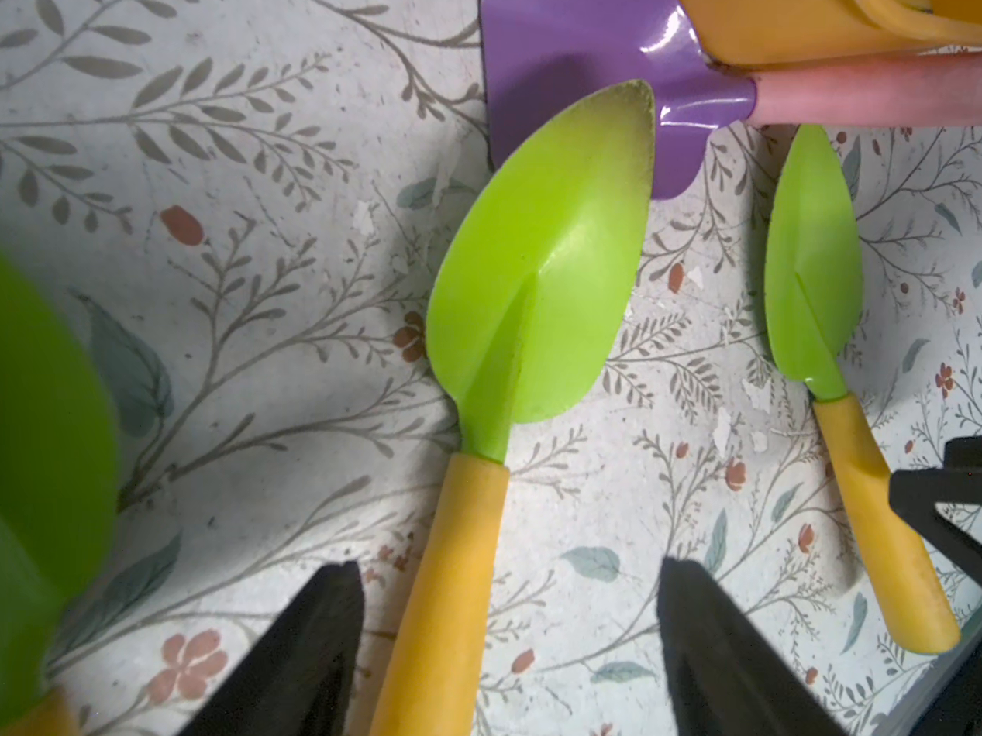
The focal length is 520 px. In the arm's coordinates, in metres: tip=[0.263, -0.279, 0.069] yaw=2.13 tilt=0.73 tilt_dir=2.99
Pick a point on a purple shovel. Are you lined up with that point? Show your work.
Purple shovel: pixel (565, 39)
Where the gripper would land if it went straight down: (403, 503)
Error right in the picture: about 0.050 m
Error up in the picture: about 0.130 m
Picture right, in the arm's axes = (cos(yaw), sin(yaw)) = (cos(2.13), sin(2.13)) = (-0.531, 0.848)
Picture up, in the arm's axes = (-sin(yaw), cos(yaw)) = (-0.848, -0.531)
Move = error right * picture right + error up * picture up = 0.050 * (-0.531, 0.848) + 0.130 * (-0.848, -0.531) = (-0.137, -0.027) m
New position = tip + move = (0.263, -0.279) + (-0.137, -0.027) = (0.126, -0.306) m
Distance to move = sqrt((-0.137)^2 + (-0.027)^2) = 0.140 m
Lined up (within 0.02 m)? 0.140 >= 0.02, so no
